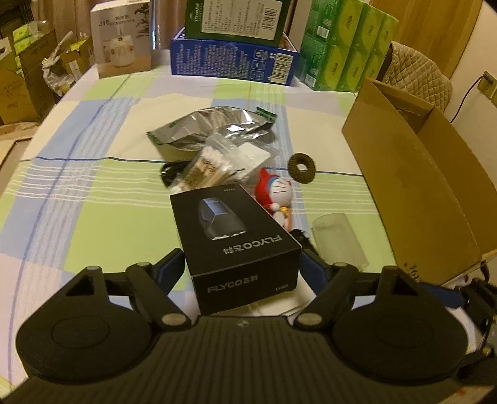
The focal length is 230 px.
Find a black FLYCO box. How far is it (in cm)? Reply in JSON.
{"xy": [242, 258], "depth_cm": 13.3}
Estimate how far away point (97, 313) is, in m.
0.05
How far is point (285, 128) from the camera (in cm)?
39.3
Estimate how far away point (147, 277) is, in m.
0.09
